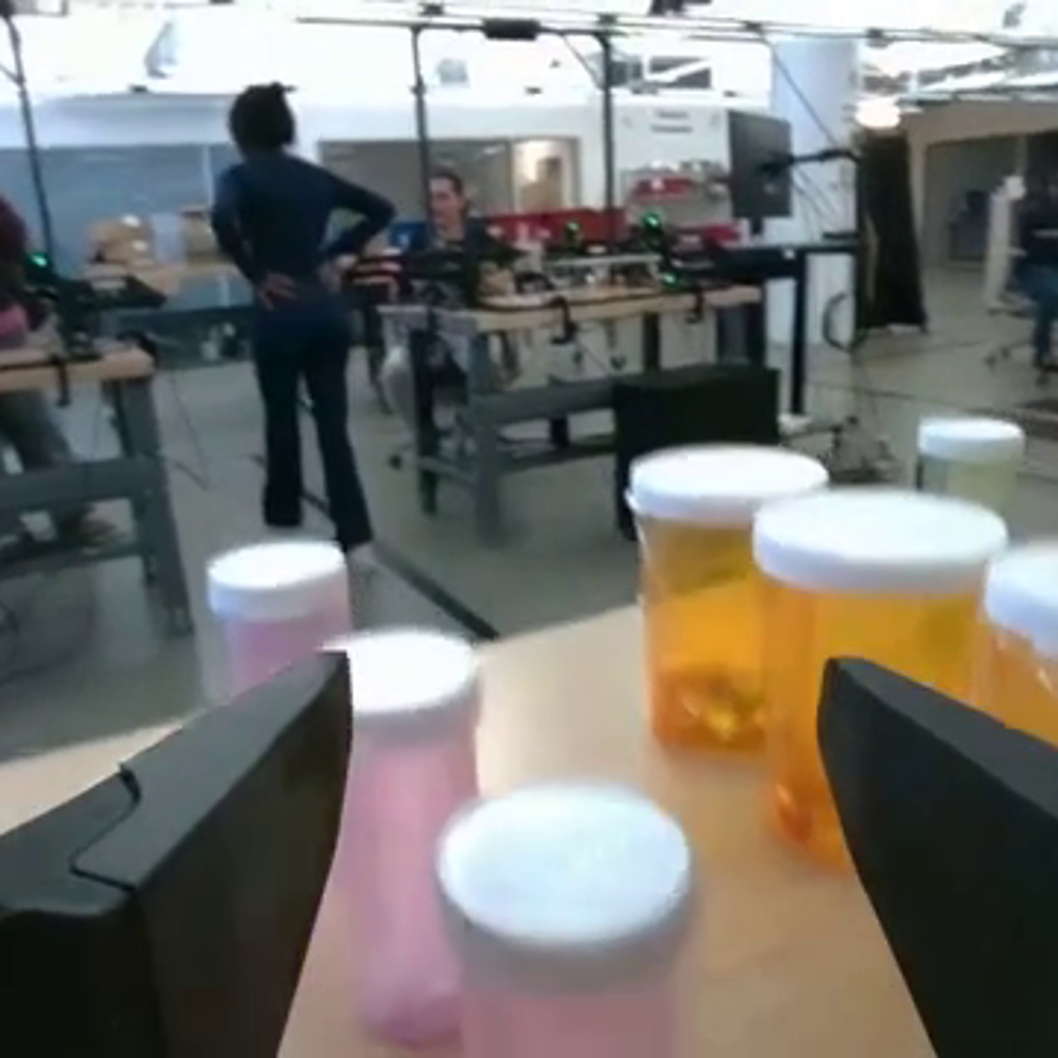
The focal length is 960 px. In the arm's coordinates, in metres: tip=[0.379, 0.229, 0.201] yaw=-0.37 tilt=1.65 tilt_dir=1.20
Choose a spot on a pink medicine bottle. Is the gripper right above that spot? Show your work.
Pink medicine bottle: pixel (409, 665)
Where the gripper would land: (608, 781)
Offset right in the picture ≈ -0.027 m
Offset up in the picture ≈ 0.037 m
Picture right, in the arm's axes = (cos(yaw), sin(yaw)) = (cos(-0.37), sin(-0.37)) = (0.932, -0.362)
Picture up, in the arm's axes = (-sin(yaw), cos(yaw)) = (0.362, 0.932)
Move = offset right · picture right + offset up · picture up = -0.027 · (0.932, -0.362) + 0.037 · (0.362, 0.932) = (-0.012, 0.044) m
Target = tip + move = (0.379, 0.229) + (-0.012, 0.044) = (0.367, 0.273) m
Length of the move = √((-0.012)² + 0.044²) = 0.046 m
Lined up (within 0.02 m)? 0.046 ≥ 0.02, so no
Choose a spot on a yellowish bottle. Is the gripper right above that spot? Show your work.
Yellowish bottle: pixel (703, 486)
Where the gripper would land: (608, 781)
Offset right in the picture ≈ 0.032 m
Offset up in the picture ≈ 0.114 m
Picture right, in the arm's axes = (cos(yaw), sin(yaw)) = (cos(-0.37), sin(-0.37)) = (0.932, -0.362)
Picture up, in the arm's axes = (-sin(yaw), cos(yaw)) = (0.362, 0.932)
Move = offset right · picture right + offset up · picture up = 0.032 · (0.932, -0.362) + 0.114 · (0.362, 0.932) = (0.071, 0.095) m
Target = tip + move = (0.379, 0.229) + (0.071, 0.095) = (0.450, 0.324) m
Length of the move = √(0.071² + 0.095²) = 0.119 m
Lined up (within 0.02 m)? 0.119 ≥ 0.02, so no
